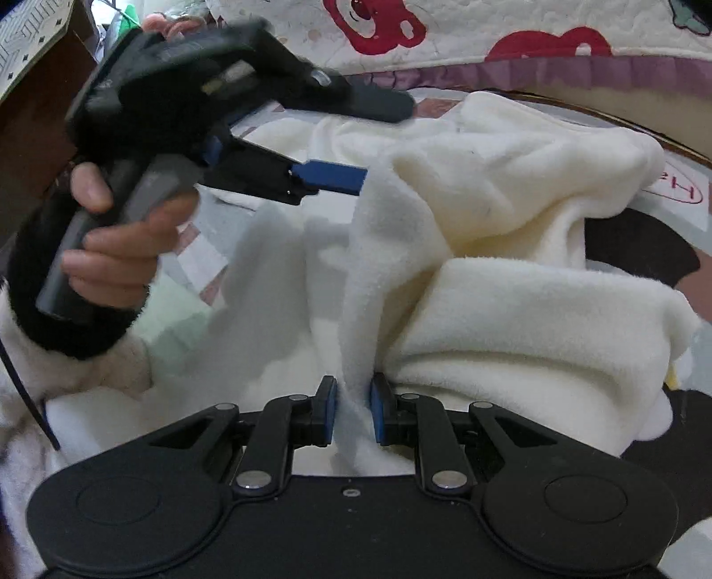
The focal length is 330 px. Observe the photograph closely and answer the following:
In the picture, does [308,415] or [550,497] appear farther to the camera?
[308,415]

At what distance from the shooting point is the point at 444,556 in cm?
3.9

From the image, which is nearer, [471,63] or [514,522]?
[514,522]

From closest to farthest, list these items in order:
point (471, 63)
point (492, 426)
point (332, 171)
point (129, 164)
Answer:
point (492, 426) < point (129, 164) < point (332, 171) < point (471, 63)

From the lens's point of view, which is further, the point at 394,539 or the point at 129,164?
the point at 129,164

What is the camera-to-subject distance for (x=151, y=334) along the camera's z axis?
0.356 metres

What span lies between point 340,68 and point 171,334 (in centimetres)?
60.1

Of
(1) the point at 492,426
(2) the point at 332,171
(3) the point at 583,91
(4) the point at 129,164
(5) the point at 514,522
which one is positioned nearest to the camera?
(5) the point at 514,522

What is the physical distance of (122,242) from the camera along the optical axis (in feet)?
0.461

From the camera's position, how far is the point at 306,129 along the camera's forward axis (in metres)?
0.483

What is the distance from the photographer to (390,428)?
88 mm

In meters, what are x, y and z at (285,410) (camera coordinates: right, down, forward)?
(-0.018, 0.029, 0.086)

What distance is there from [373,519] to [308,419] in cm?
4.5

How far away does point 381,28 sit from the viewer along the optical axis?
0.440 meters

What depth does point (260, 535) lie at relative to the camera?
4.3 centimetres

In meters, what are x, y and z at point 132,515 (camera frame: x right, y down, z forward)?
(-0.038, 0.037, 0.040)

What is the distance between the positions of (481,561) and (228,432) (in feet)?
0.211

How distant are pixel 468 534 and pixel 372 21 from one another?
2.202 ft

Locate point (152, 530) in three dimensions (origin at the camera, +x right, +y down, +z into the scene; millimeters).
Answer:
(-33, 37, 38)

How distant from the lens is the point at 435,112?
412mm

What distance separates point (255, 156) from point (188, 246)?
0.336 m

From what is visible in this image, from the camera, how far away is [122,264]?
5.85 inches
